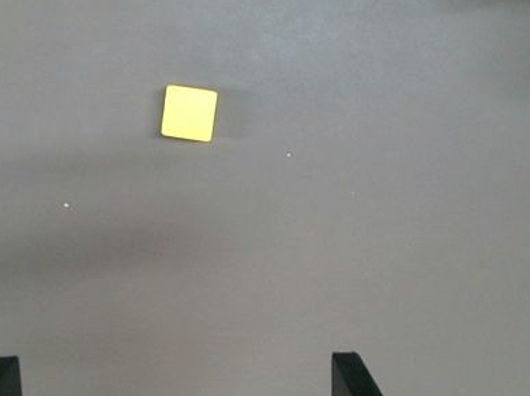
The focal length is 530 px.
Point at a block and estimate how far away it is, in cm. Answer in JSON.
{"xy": [188, 108], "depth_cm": 51.2}
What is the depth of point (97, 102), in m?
0.553
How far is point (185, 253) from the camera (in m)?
0.582
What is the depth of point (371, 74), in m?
0.549
